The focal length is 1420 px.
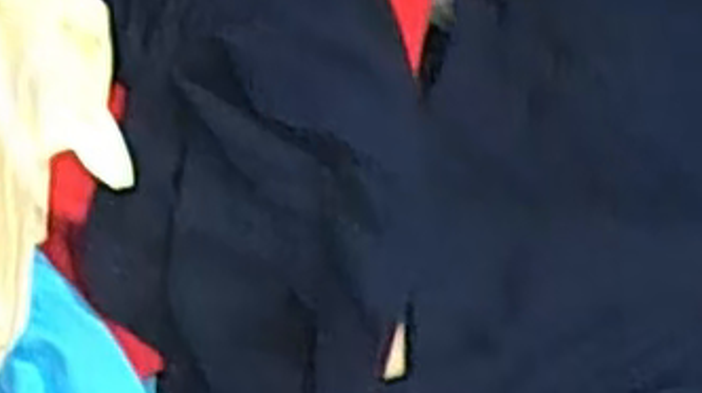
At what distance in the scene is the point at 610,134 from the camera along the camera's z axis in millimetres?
1150

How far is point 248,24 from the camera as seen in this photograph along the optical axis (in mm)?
817

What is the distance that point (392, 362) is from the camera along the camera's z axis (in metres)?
0.847

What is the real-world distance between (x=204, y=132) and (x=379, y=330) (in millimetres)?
159

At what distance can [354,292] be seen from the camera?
2.741 ft

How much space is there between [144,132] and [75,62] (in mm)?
57

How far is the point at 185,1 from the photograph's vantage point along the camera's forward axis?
2.657 feet

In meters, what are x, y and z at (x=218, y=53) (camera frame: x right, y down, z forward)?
(-0.075, -0.081, 0.802)

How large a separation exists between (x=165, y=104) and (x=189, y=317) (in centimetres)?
13.0

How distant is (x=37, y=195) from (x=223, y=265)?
4.42 inches

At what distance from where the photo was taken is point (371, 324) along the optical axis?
2.759 ft

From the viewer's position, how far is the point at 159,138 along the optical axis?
80.8 centimetres

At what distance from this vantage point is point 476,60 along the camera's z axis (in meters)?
1.221

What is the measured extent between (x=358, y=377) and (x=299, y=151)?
0.145 metres

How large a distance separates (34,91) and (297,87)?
0.482 ft

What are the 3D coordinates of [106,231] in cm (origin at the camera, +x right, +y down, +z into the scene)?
(-14.1, 2.0, 82.5)

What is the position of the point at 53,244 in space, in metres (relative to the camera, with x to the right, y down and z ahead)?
(-0.174, 0.028, 0.835)

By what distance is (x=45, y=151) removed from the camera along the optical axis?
31.46 inches
